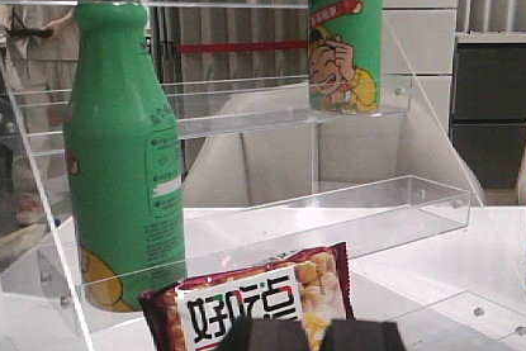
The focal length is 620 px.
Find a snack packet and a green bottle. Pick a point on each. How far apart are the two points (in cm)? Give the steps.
Snack packet: pixel (303, 285), depth ~ 39.5 cm
Green bottle: pixel (122, 146), depth ~ 35.0 cm
Difference across the image ~ 13.1 cm
Depth difference = 39.5 - 35.0 = 4.5 cm
Straight-line distance = sqrt(difference across the image**2 + depth difference**2) = sqrt(13.1**2 + 4.5**2) = 13.9 cm
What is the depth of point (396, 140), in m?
1.083
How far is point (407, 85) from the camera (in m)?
0.590
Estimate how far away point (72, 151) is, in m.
0.359
